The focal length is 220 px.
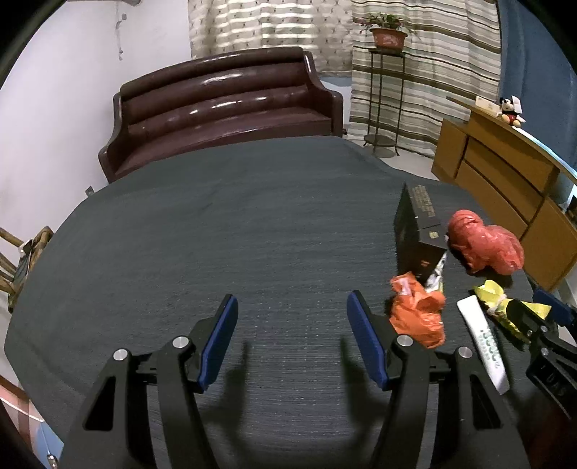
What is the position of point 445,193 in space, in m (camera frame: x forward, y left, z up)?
(0.262, -0.224, 0.072)

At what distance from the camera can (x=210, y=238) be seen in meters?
0.22

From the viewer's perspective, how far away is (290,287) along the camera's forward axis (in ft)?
0.57

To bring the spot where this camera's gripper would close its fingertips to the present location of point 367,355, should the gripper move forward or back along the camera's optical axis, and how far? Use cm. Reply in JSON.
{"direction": "back", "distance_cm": 5.2}

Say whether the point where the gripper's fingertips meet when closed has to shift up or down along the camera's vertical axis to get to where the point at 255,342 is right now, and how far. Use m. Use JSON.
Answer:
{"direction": "down", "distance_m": 0.034}

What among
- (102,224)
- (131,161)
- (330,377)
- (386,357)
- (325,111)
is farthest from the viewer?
(325,111)

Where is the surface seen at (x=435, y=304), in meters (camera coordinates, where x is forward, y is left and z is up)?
(0.118, -0.092, -0.039)

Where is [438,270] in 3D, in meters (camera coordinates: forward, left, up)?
(0.155, -0.122, -0.023)

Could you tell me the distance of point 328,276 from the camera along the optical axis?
0.18 meters

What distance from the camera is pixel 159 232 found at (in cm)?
23.2

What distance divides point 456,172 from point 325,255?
1.52 metres

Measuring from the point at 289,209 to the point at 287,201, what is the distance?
0.01m

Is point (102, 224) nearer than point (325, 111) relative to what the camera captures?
Yes

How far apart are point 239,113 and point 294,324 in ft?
6.05

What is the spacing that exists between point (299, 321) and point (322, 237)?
0.291 ft

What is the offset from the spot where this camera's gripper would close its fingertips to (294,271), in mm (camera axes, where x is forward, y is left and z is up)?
(53, -2, 11)

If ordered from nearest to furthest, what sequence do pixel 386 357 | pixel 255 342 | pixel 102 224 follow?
1. pixel 386 357
2. pixel 255 342
3. pixel 102 224

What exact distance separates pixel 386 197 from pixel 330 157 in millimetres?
152

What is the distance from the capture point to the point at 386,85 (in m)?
1.38

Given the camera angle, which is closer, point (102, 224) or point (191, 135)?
point (102, 224)

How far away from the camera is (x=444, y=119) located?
3.656ft

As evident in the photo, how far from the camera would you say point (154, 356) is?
67 millimetres

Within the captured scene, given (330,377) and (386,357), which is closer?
(386,357)

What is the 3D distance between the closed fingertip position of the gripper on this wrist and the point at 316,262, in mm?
65

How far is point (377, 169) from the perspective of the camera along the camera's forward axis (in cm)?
34.6

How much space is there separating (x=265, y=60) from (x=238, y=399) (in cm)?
212.9

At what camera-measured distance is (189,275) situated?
185 mm
